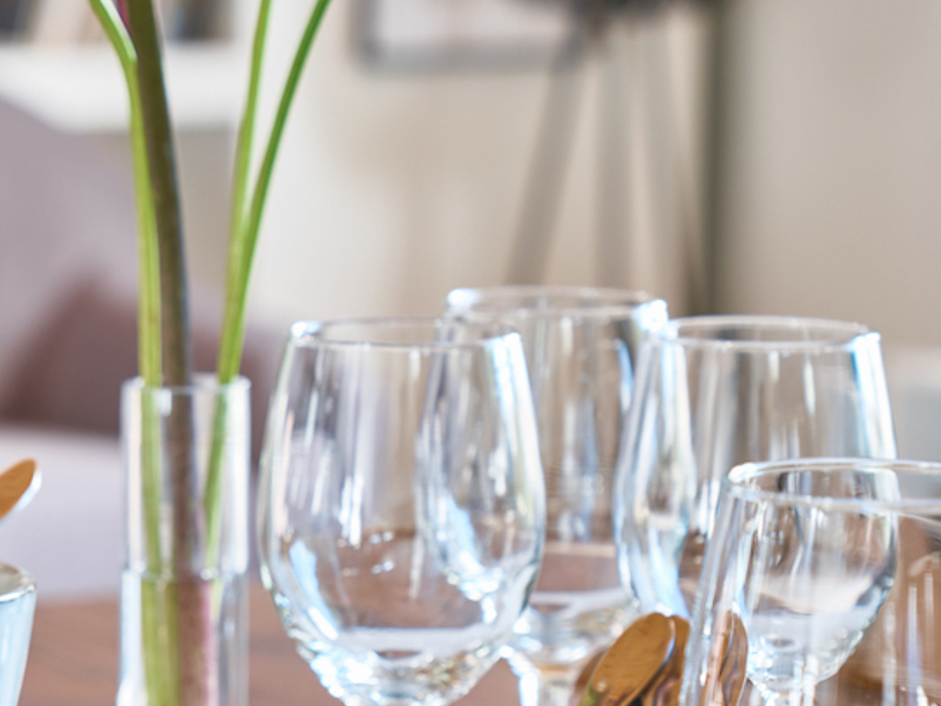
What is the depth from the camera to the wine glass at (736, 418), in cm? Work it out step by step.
Opposite edges: (685, 317), (685, 615)
True size across the line of sight ≈ 9.7 cm
Apparent size = 615 − 317 = 298 px
Focal length ≈ 2550 px
Depth = focal length × true size / apparent size = 2550 × 9.7 / 298 = 83.0 cm
